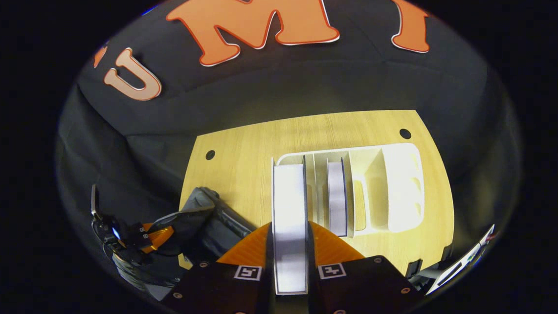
| less depth (point column 246, row 123 vs point column 364, row 216) | point column 364, row 216 |
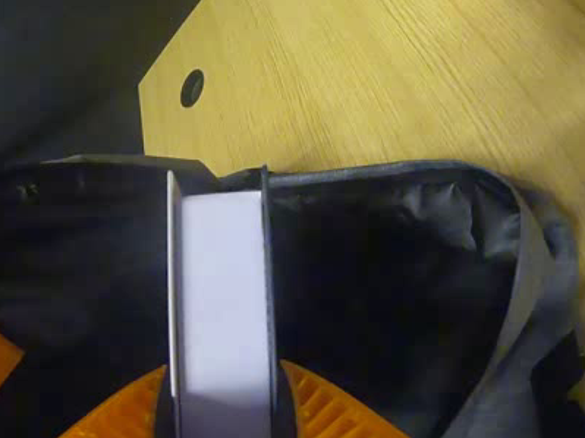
| less depth (the white-covered book at column 222, row 331 vs the wooden table at column 439, row 68) | the white-covered book |
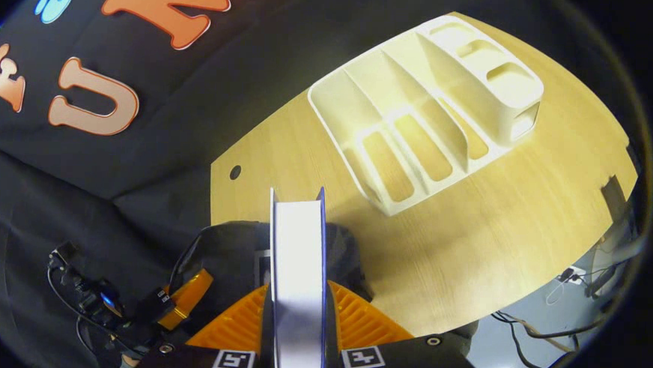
| less depth (the book at column 298, row 288 vs point column 133, row 82) | the book at column 298, row 288 |
